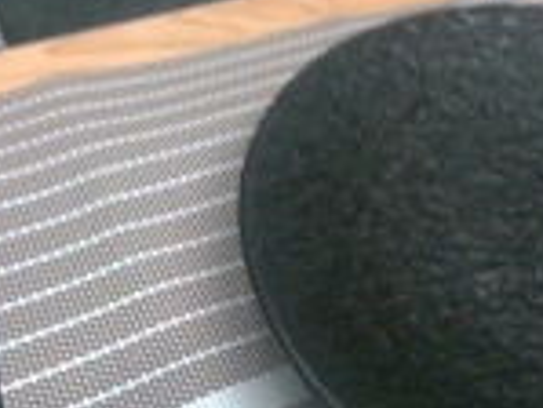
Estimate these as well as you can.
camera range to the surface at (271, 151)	0.234 m
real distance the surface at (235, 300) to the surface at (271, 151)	0.045 m
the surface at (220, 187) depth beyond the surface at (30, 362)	0.047 m
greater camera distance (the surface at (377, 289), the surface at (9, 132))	the surface at (9, 132)
